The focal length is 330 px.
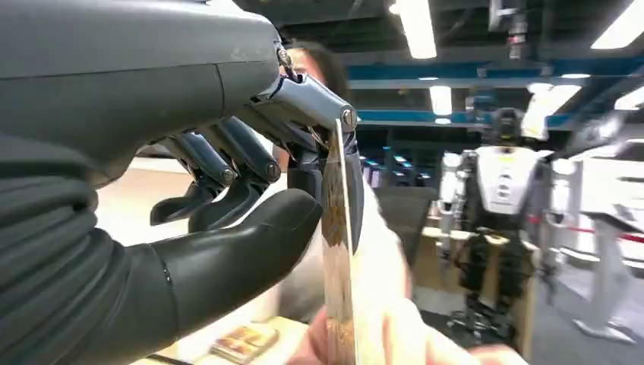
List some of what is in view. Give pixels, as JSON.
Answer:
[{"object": "card", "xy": [338, 250]}]

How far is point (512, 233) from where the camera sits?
1358 millimetres

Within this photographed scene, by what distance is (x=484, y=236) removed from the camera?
139.8cm
